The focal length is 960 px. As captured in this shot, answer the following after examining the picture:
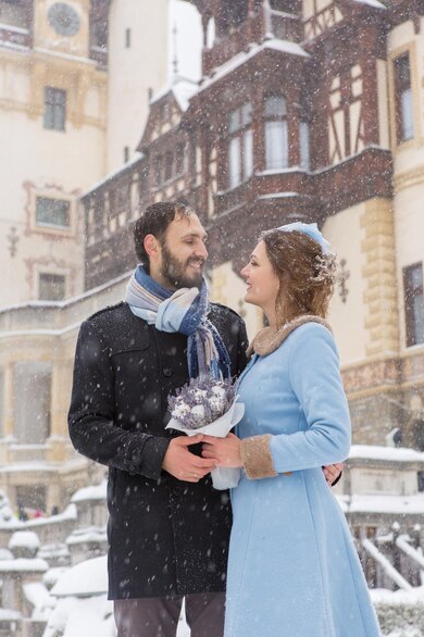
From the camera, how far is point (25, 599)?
13244 millimetres

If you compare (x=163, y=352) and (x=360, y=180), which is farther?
(x=360, y=180)

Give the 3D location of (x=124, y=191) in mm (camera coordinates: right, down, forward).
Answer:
(-2686, -3887, 29576)

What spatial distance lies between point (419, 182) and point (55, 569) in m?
10.1

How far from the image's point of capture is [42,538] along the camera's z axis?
18.0 m

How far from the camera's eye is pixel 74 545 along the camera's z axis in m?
13.4

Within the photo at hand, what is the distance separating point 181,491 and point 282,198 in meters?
17.5

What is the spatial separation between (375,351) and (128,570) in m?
15.8

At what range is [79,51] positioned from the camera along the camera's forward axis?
33.4m

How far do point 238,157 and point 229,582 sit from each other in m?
19.4

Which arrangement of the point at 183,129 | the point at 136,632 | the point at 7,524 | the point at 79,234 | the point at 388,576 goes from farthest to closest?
the point at 79,234 > the point at 183,129 > the point at 7,524 > the point at 388,576 > the point at 136,632

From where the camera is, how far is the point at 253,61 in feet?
68.6

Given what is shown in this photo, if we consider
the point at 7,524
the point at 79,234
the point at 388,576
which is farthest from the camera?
the point at 79,234

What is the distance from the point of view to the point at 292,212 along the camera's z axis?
795 inches

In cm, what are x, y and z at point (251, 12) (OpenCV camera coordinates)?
(90, -691, 2178)

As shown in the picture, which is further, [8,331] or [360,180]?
[8,331]

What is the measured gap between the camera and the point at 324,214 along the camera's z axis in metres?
20.3

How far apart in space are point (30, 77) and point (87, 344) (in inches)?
1240

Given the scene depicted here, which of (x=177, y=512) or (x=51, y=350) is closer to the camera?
(x=177, y=512)

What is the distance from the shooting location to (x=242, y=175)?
2148cm

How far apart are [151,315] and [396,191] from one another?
1660cm

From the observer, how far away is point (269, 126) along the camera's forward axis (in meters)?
21.0

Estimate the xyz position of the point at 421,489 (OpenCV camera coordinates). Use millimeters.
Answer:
(2692, 2203, 12385)
